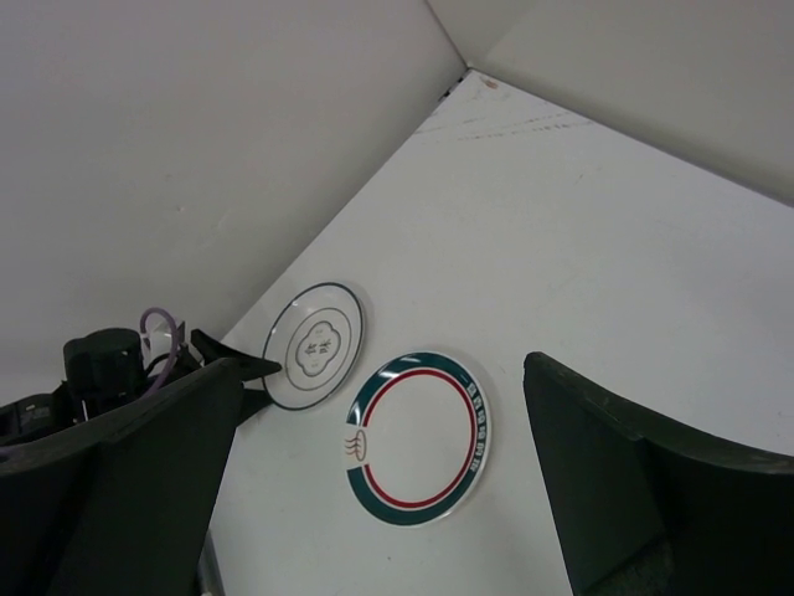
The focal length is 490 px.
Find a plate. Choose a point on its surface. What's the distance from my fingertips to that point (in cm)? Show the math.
Where the fingertips would meet: at (382, 365), depth ≈ 14.9 cm
Plate: at (417, 431), depth ≈ 51.5 cm
Forward = object depth − fingertip depth = 51.5 − 14.9 = 36.6 cm
Right of the fingertips ≈ 2.4 cm
Down from the fingertips ≈ 11.7 cm
Total distance = √(forward² + right² + down²) = √(36.6² + 2.4² + 11.7²) = 38.5 cm
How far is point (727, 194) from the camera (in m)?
0.442
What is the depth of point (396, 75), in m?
0.742
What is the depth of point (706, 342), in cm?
40.1
